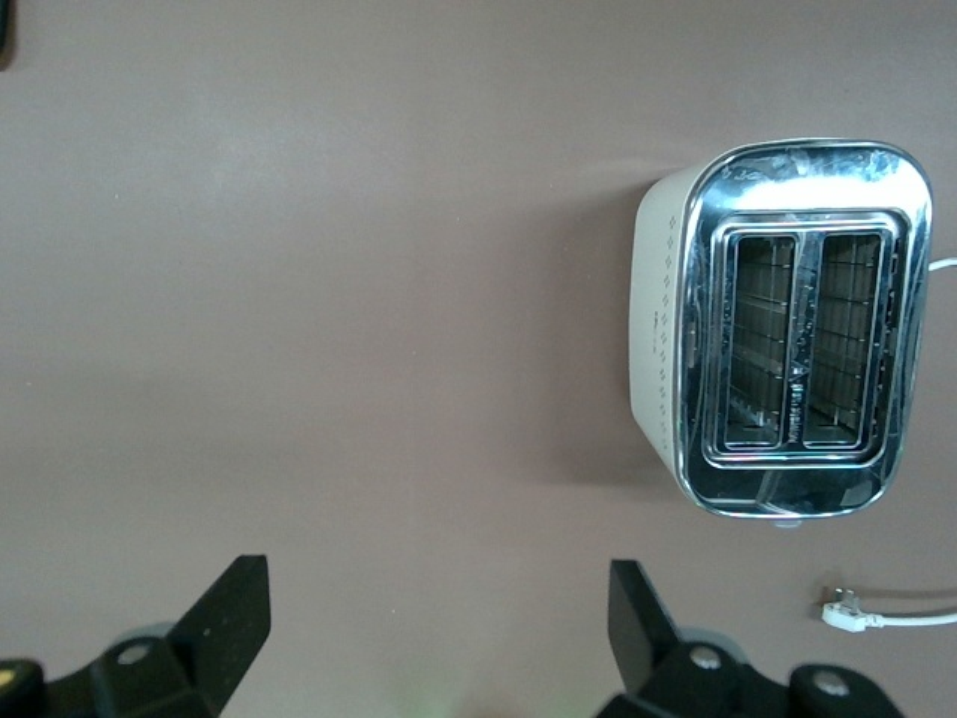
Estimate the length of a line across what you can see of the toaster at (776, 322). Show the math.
Physical size ≈ 24.7 cm
Opposite edges: (764, 517), (788, 140)
Size in pixels = √((788 - 764)² + (517 - 140)²) = 378 px
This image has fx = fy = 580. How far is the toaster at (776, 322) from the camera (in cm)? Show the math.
Depth = focal length × physical size / size in pixels = 580 × 24.7 / 378 = 37.9 cm
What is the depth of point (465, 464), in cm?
59.3
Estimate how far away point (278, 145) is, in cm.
54.0
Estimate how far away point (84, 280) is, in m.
0.572
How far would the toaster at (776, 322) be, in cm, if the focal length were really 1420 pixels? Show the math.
Depth = focal length × physical size / size in pixels = 1420 × 24.7 / 378 = 92.8 cm
